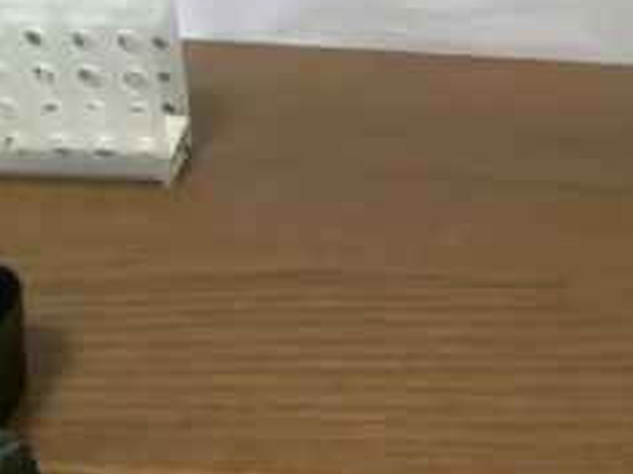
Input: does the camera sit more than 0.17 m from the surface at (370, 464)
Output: Yes.
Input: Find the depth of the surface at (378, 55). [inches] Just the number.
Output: 24.5
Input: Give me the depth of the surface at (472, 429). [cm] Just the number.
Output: 32.8
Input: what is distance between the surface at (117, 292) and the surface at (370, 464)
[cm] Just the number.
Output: 15.2
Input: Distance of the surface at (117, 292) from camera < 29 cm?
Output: No.
